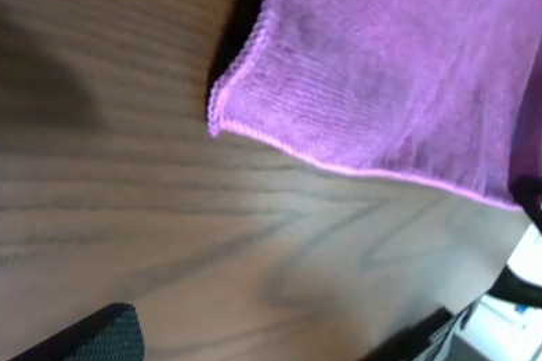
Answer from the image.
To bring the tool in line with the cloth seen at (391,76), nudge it right.
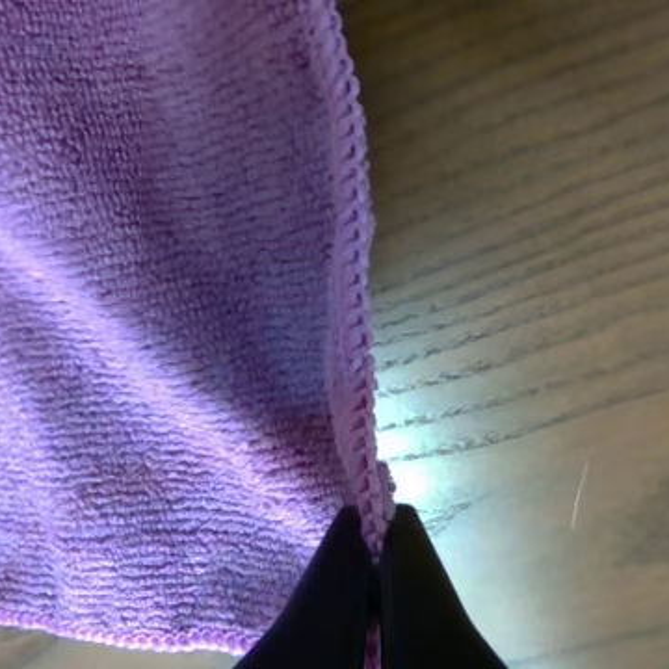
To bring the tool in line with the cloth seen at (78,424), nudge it left.
